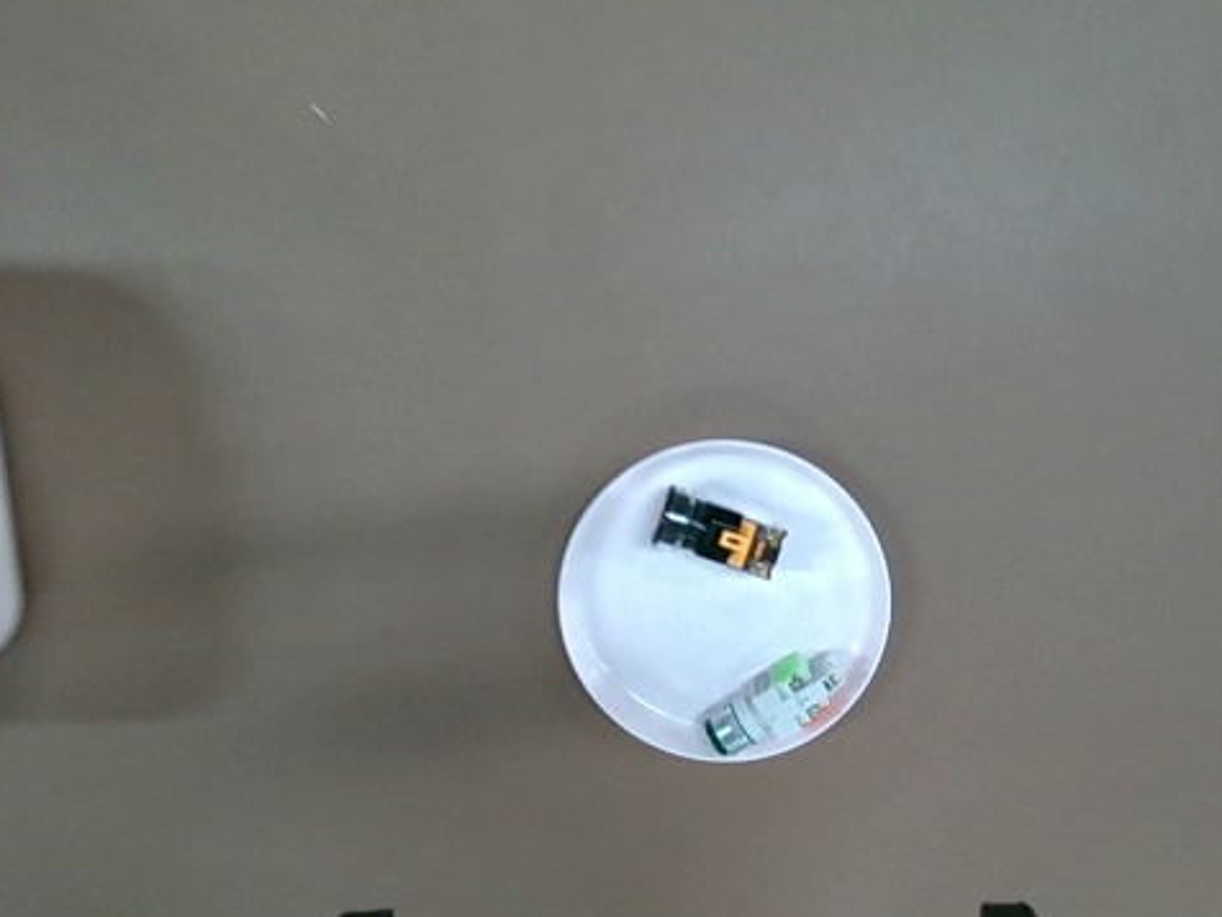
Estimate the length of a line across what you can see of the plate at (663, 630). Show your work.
Actual size ≈ 18.7 cm
Edge pixels: (558, 601), (889, 601)
Size in pixels = 889 − 558 = 331 px
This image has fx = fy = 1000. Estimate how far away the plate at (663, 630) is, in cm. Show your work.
Depth = focal length × actual size / size in pixels = 1000 × 18.7 / 331 = 56.5 cm
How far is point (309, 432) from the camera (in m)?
0.552
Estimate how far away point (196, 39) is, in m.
0.507
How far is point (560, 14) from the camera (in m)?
0.505
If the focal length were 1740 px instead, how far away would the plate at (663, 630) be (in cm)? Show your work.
Depth = focal length × actual size / size in pixels = 1740 × 18.7 / 331 = 98.3 cm
